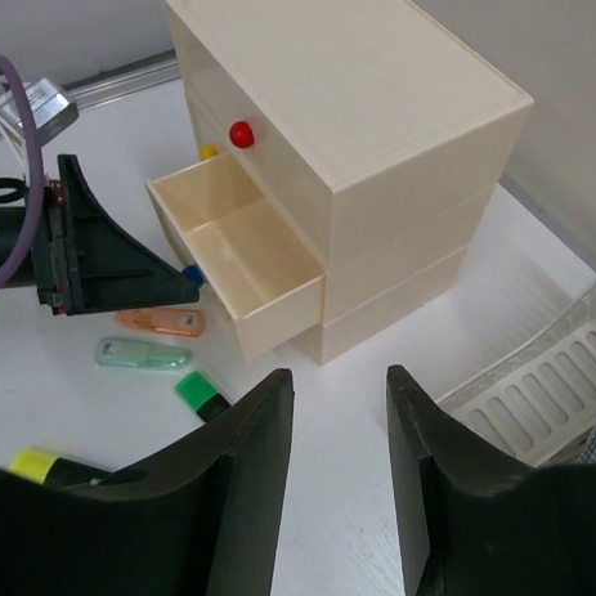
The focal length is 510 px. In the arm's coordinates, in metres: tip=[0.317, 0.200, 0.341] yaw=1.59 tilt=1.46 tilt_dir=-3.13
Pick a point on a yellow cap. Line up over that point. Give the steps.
Yellow cap: pixel (30, 464)
Spot straight below the gripper: (308, 550)
Offset right in the image ≈ -0.231 m
Offset up in the image ≈ 0.058 m
Image right, in the arm's axes = (cos(yaw), sin(yaw)) = (cos(1.59), sin(1.59)) = (-0.019, 1.000)
Image up, in the arm's axes = (-sin(yaw), cos(yaw)) = (-1.000, -0.019)
Move = offset right × image right + offset up × image up = -0.231 × (-0.019, 1.000) + 0.058 × (-1.000, -0.019) = (-0.054, -0.232) m
Target = tip + move = (0.317, 0.200) + (-0.054, -0.232) = (0.263, -0.032) m
Distance to move = √((-0.054)² + (-0.232)²) = 0.238 m
Lined up to begin with (within 0.02 m)? 0.238 ≥ 0.02, so no
